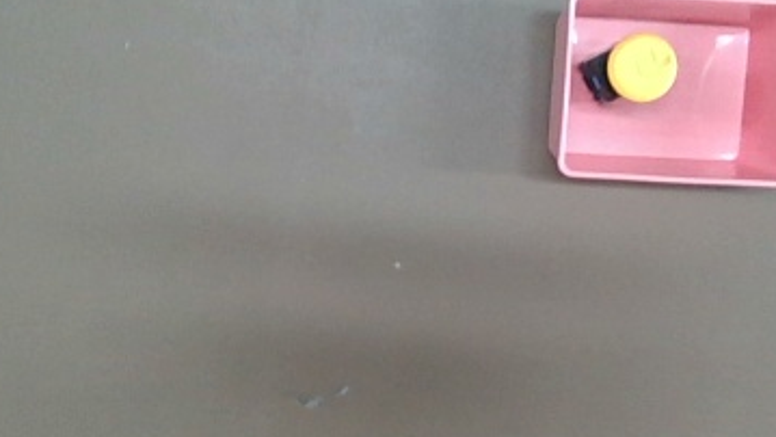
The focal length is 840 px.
Does the yellow button located at x=645, y=63 measure under 8 cm across? Return a boolean.
Answer: True
The camera is staying still. Which way should the pink box located at x=731, y=122 move so it's centred from side to side in the photo?
Answer: Left.
what move in the camera's directions, left/right, up/down and forward/back, gets the pink box located at x=731, y=122 to where the yellow button located at x=645, y=63 is? (Unit: cm)
Answer: Left 8.3 cm, up 2.7 cm, back 8.1 cm.
